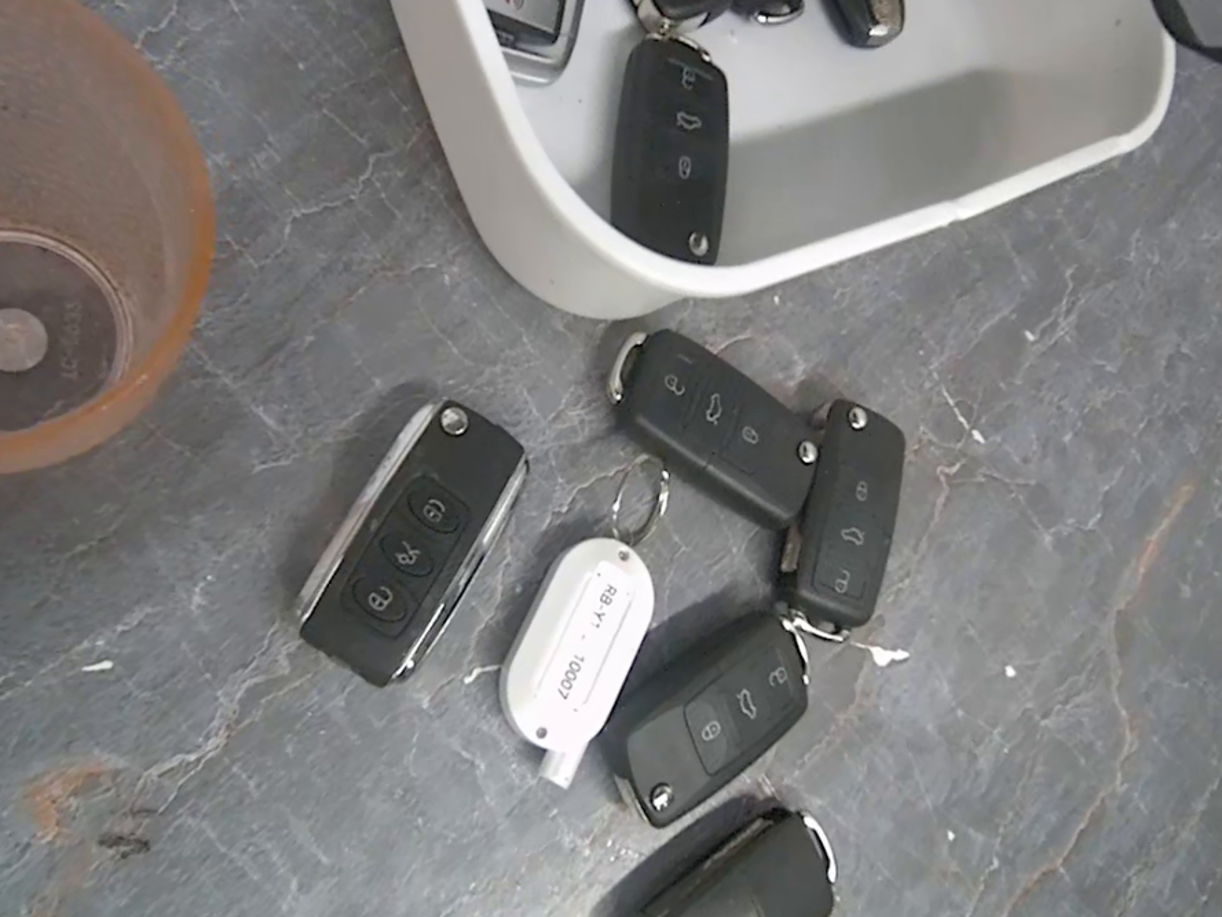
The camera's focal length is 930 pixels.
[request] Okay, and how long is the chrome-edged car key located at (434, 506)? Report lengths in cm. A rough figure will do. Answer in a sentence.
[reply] The longest measurement of the chrome-edged car key located at (434, 506) is around 6 centimeters.
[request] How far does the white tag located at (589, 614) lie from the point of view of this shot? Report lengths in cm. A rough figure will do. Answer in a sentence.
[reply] The camera depth at the white tag located at (589, 614) is 24 centimeters.
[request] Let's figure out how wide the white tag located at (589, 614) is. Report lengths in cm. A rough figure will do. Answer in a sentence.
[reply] The estimated width of the white tag located at (589, 614) is 3 centimeters.
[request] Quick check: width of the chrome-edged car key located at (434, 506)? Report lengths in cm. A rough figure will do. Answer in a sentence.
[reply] The estimated width of the chrome-edged car key located at (434, 506) is 3 centimeters.
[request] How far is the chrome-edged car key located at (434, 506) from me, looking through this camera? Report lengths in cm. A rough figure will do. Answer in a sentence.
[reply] From where the picture was taken, the chrome-edged car key located at (434, 506) is about 22 centimeters away.
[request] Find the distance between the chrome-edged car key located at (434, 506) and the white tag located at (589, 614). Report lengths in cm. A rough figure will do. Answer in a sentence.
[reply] Measured point to point, the chrome-edged car key located at (434, 506) and the white tag located at (589, 614) are 5 centimeters apart.
